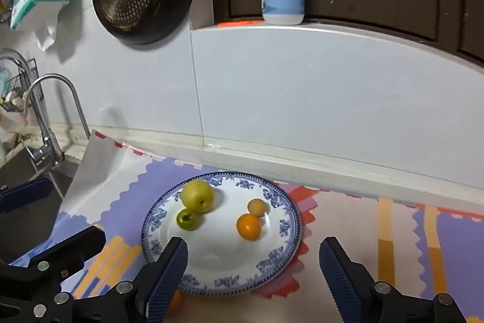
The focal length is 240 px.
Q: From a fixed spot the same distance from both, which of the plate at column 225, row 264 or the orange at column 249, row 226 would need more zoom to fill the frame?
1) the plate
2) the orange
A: 2) the orange
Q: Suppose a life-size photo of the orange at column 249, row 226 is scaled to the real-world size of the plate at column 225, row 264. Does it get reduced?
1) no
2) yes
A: 1) no
